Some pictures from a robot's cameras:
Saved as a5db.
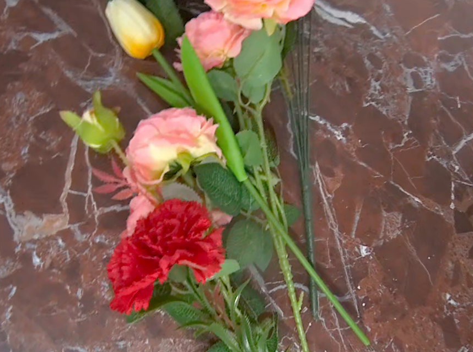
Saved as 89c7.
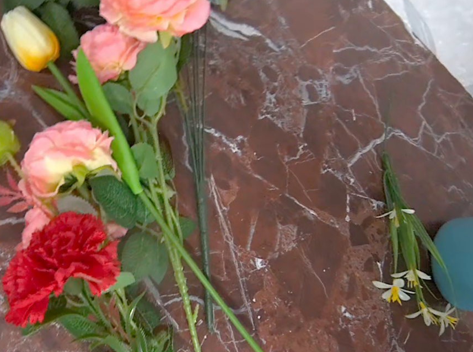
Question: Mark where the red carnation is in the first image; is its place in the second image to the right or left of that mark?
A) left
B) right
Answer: A

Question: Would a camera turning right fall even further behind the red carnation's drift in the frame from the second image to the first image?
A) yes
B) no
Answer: B

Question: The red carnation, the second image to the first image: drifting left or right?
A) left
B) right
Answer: B

